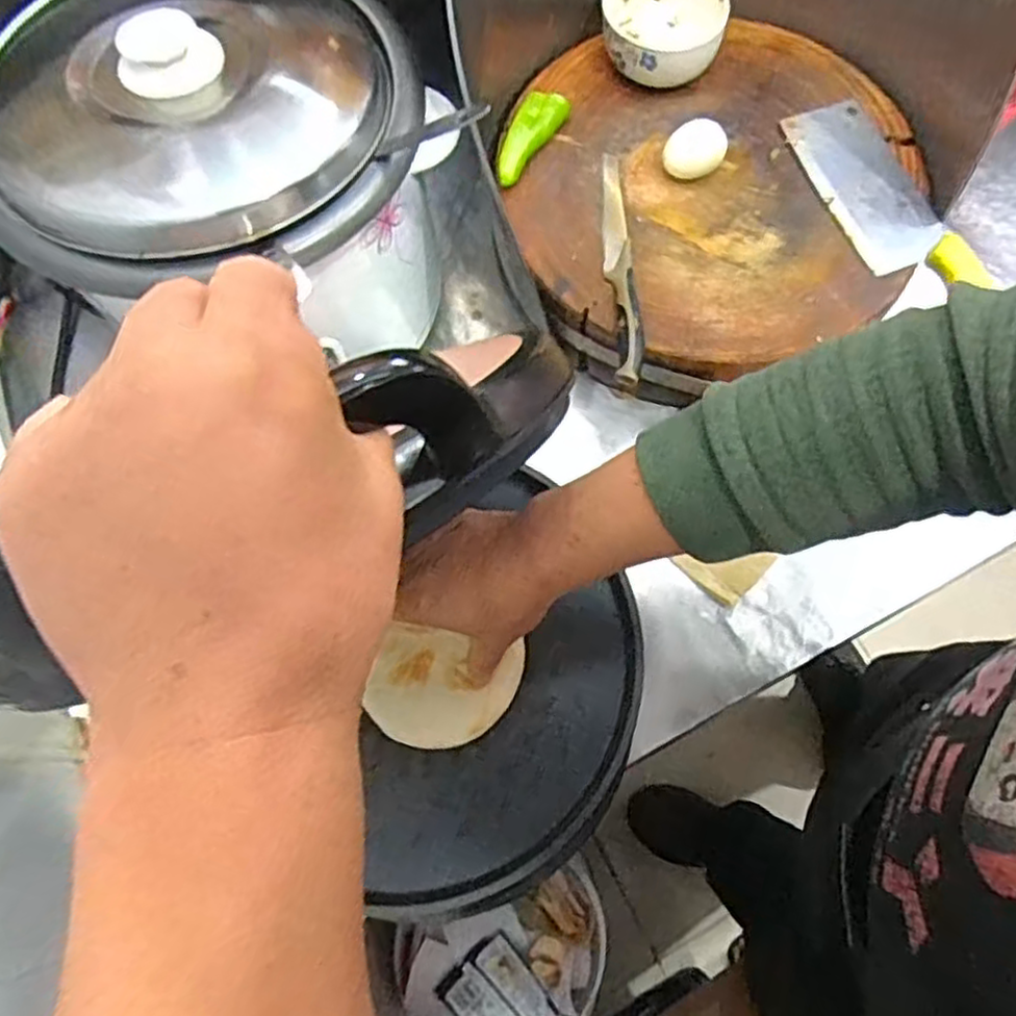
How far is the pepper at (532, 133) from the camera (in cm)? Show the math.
Opposite edges: (565, 97), (496, 181)
Actual size across the view ≈ 9.2 cm
Size in the image = √((565 − 496)² + (181 − 97)²) = 109 px
Focal length ≈ 750 px
Depth = focal length × actual size / size in the image = 750 × 9.2 / 109 = 63.3 cm
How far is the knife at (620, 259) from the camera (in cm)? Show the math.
Opposite edges: (607, 155), (632, 389)
Actual size across the view ≈ 18.9 cm
Size in the image = √((632 − 607)² + (389 − 155)²) = 235 px
Depth = focal length × actual size / size in the image = 750 × 18.9 / 235 = 60.3 cm
